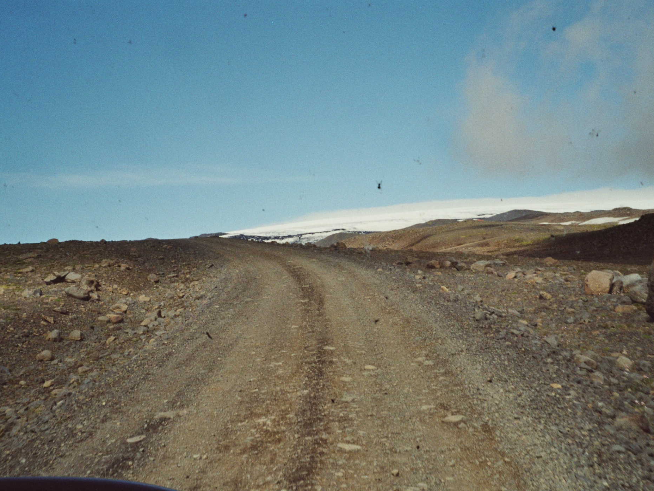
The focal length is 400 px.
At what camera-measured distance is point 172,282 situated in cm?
1548

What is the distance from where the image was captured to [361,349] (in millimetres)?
8102

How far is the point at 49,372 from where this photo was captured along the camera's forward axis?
26.8ft

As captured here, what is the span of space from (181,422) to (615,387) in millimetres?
6962

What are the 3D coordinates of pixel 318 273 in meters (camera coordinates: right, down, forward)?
(-0.35, 1.08, 15.39)

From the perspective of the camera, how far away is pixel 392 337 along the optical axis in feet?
28.9

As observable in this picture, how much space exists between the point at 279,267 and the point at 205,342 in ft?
26.1

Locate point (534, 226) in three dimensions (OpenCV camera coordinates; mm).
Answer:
(28661, -2520, 55611)

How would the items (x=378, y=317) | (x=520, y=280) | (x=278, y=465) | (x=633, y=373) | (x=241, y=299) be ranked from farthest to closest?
1. (x=520, y=280)
2. (x=241, y=299)
3. (x=378, y=317)
4. (x=633, y=373)
5. (x=278, y=465)

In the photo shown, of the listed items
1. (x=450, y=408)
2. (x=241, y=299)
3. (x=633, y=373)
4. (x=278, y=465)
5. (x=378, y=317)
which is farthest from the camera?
(x=241, y=299)

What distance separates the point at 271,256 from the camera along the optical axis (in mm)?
19808

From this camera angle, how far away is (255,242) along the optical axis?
2628cm

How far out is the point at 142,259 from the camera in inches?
695

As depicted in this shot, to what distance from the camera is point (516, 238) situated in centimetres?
4284

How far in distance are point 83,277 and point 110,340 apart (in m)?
5.04

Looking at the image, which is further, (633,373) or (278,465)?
(633,373)

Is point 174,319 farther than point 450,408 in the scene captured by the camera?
Yes

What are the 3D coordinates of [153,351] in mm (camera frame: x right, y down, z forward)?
(-3864, 2368, 8853)

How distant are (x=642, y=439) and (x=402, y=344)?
4.07 meters

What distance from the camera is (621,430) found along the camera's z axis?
211 inches

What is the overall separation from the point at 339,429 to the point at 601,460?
10.2 feet

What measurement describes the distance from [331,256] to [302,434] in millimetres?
14504
